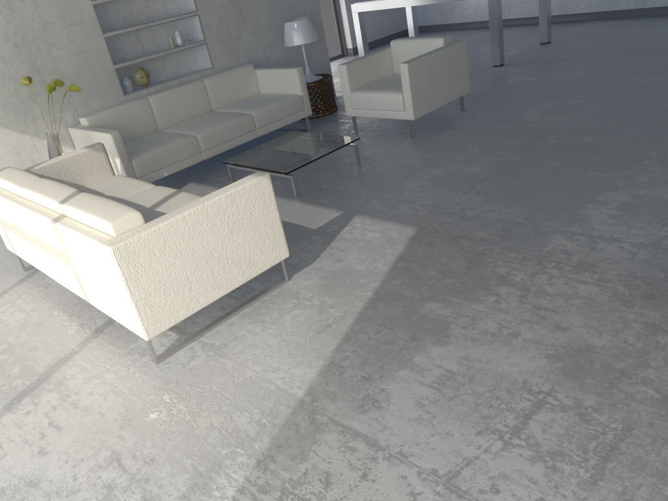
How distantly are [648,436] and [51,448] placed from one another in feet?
6.62

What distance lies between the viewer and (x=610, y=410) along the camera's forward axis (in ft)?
5.92

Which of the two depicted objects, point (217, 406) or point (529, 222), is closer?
point (217, 406)

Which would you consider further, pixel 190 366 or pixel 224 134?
pixel 224 134

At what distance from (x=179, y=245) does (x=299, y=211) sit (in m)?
1.43

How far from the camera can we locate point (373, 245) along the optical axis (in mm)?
3106

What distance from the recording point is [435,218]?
3.26 m

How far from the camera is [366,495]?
1693 mm

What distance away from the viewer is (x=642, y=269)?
8.03ft

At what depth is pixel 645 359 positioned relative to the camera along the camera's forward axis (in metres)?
1.97

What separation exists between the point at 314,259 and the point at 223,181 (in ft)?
5.88

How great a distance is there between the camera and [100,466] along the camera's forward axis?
2.01 meters

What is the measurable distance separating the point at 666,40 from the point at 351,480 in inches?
242

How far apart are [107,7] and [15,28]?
0.86 meters

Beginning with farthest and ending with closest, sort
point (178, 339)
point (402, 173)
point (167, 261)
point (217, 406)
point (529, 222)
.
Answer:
point (402, 173) → point (529, 222) → point (178, 339) → point (167, 261) → point (217, 406)

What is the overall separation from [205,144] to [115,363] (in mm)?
2465

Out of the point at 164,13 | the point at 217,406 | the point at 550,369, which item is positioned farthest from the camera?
the point at 164,13

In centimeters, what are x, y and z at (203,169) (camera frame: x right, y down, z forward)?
(-112, -69, 497)

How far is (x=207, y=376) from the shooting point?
2.35 m

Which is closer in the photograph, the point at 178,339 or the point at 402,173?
the point at 178,339

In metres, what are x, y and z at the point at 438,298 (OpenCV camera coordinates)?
(0.46, 0.21, 2.54)

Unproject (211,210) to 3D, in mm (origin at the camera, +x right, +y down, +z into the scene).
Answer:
(-520, -171, 2461)

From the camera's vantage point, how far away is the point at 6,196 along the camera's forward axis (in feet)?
10.3
